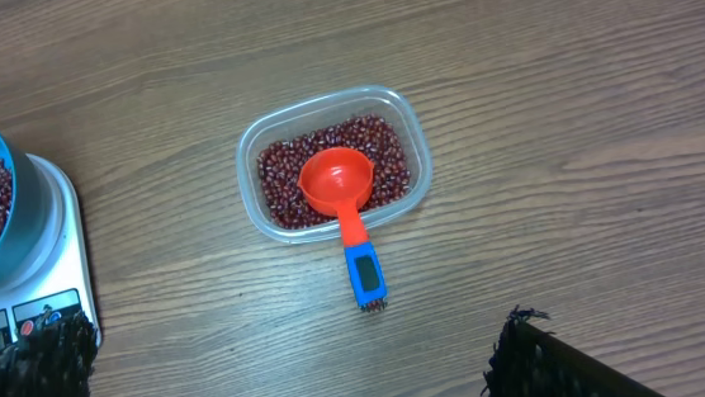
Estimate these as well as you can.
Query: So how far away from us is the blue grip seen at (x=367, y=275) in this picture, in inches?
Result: 11.6
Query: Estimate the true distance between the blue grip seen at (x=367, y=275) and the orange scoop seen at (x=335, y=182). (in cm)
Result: 11.1
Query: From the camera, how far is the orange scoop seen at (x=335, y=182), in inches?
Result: 15.0
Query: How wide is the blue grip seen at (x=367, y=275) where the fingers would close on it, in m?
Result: 0.023
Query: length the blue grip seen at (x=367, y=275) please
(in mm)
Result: 41
